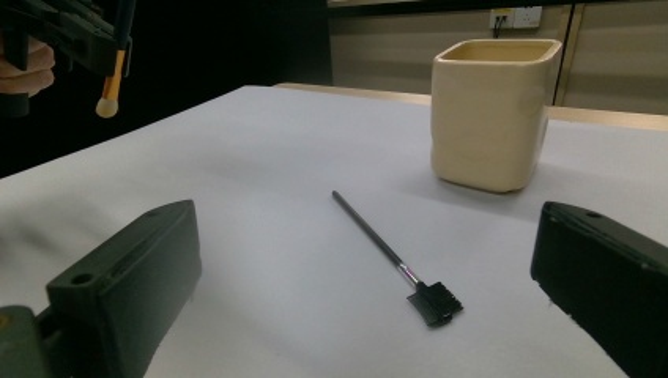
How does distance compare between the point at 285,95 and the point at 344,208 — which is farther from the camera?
the point at 285,95

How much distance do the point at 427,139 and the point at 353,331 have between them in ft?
0.865

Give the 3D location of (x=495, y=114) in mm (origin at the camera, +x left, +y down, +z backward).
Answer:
(-120, -55, -250)

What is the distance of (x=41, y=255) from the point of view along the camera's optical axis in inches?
11.85

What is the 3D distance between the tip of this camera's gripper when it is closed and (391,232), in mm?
161

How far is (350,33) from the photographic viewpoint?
66.32 inches

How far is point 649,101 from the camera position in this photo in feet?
3.808

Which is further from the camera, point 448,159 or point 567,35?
point 567,35

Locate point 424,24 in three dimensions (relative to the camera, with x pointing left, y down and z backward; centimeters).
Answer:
(-39.4, -70.6, -145.9)

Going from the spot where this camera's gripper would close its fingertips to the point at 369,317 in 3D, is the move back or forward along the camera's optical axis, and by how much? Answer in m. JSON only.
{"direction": "forward", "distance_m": 0.092}

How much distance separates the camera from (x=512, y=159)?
0.263 metres

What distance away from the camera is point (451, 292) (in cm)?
21.2

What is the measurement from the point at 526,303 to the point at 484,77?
0.503ft

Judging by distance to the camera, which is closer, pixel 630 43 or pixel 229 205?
pixel 229 205

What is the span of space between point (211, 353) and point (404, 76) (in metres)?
1.619

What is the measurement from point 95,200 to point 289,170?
217 millimetres

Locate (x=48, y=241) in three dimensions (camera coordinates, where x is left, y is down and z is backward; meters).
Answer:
(0.268, 0.050, -0.319)

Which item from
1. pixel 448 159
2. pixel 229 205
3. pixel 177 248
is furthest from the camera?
pixel 229 205

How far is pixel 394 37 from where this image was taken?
1.564 meters

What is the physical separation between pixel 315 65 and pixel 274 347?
1356 mm

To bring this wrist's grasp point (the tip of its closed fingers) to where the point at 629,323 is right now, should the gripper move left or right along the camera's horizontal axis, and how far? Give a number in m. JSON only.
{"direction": "right", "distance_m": 0.046}

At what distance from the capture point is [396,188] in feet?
1.048

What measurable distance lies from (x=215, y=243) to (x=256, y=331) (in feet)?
0.336

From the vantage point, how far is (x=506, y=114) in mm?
246

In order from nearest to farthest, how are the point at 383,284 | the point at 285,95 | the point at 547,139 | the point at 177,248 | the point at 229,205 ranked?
the point at 177,248 → the point at 383,284 → the point at 229,205 → the point at 547,139 → the point at 285,95

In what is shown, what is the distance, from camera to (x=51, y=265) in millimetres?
288

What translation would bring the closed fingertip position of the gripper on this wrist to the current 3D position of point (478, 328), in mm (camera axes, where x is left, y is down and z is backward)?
(-72, 70, -77)
